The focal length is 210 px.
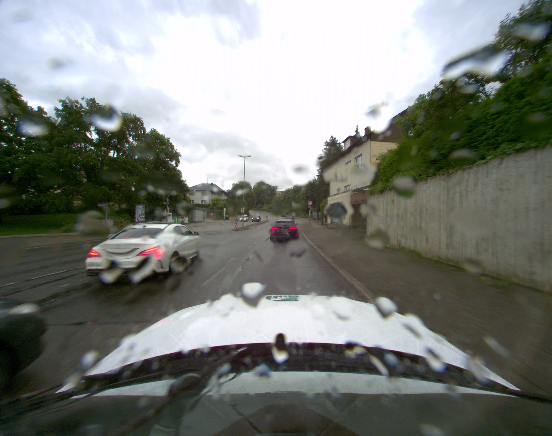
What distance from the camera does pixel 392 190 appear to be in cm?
928

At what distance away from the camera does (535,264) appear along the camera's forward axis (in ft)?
12.8

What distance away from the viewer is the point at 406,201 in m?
8.16

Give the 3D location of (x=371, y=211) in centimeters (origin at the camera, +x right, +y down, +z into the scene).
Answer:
(513, -32, 1156)

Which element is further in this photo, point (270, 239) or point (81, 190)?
point (81, 190)

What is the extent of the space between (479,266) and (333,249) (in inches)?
180

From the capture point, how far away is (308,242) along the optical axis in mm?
12559

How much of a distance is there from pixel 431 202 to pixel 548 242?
10.4 ft

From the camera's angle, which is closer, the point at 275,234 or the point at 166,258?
the point at 166,258

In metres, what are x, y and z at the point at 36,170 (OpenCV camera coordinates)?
(-26.34, -4.97, 22.34)

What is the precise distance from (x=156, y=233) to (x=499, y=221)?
7839 millimetres

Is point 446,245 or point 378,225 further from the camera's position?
point 378,225

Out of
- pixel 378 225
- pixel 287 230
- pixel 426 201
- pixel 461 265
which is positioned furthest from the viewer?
pixel 287 230

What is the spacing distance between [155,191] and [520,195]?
41474mm

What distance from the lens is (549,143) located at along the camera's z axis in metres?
3.71

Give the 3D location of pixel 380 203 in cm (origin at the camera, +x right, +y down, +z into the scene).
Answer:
(507, -65, 1043)

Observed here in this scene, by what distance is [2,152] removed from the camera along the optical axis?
932 inches

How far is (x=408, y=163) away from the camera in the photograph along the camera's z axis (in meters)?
9.00

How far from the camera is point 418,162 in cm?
828

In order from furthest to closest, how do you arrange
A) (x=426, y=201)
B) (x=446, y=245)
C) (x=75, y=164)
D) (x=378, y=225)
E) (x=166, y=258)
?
(x=75, y=164), (x=378, y=225), (x=426, y=201), (x=446, y=245), (x=166, y=258)

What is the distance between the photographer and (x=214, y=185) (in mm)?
76139

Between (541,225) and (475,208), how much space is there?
1364 mm

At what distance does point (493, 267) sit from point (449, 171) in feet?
8.99
